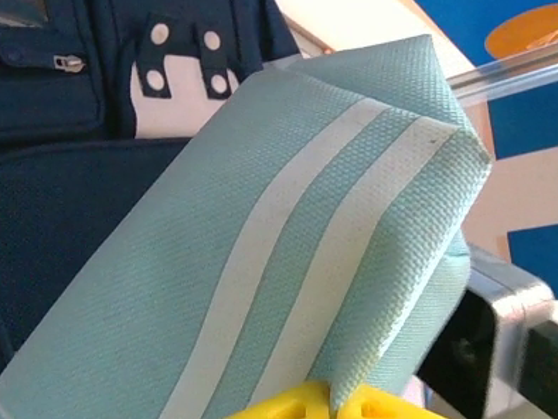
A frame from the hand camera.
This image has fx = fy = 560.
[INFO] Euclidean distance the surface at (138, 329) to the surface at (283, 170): 4.5 centimetres
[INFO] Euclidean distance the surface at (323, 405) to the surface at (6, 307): 21.9 centimetres
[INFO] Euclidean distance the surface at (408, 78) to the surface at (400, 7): 61.7 centimetres
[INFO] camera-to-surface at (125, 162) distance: 33.6 centimetres
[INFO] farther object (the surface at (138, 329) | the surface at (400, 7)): The surface at (400, 7)
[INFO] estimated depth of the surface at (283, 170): 11.0 centimetres
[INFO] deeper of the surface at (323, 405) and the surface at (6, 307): The surface at (6, 307)
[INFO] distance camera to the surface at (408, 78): 10.5 centimetres
